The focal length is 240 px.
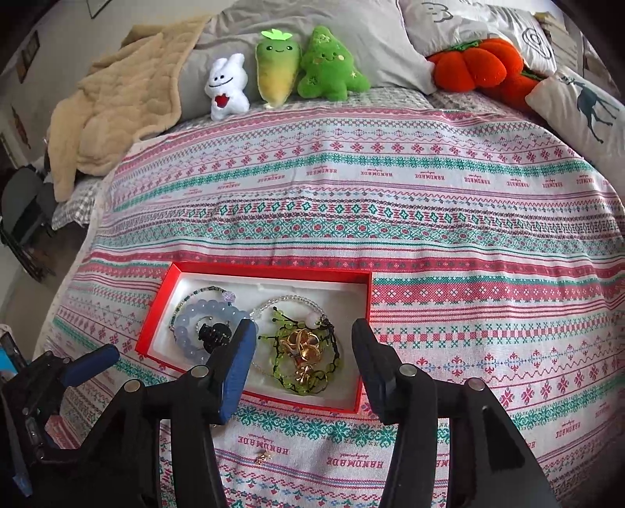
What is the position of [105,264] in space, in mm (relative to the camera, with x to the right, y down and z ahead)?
(-334, 0, 297)

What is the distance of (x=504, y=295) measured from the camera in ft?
0.54

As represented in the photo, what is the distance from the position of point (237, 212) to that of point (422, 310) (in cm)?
22.9

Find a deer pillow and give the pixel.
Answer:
(586, 106)

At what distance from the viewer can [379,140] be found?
300 millimetres

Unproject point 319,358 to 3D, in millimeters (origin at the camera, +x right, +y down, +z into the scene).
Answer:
(9, 62, 149)

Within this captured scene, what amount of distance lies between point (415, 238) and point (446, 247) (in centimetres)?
3.3

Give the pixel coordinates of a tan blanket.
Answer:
[113, 113]

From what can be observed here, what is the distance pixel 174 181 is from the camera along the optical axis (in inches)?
14.86

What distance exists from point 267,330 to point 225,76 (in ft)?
2.00

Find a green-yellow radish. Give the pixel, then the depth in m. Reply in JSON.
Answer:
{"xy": [275, 67], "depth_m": 0.417}

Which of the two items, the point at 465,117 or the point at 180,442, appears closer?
the point at 180,442

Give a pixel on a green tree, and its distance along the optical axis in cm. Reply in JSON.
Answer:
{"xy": [330, 67], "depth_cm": 39.8}

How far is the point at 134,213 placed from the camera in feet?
1.12

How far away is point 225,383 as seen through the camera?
2.83 inches

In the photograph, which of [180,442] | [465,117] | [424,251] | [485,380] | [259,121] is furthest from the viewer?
[259,121]

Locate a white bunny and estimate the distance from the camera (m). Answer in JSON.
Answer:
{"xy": [227, 88], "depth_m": 0.459}

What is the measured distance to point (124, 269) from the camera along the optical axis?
0.930 feet

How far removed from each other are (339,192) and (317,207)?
1.50 inches

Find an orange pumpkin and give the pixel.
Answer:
[481,65]

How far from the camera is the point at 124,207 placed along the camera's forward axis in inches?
16.13

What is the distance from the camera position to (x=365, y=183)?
279 mm

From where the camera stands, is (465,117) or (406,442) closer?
(406,442)
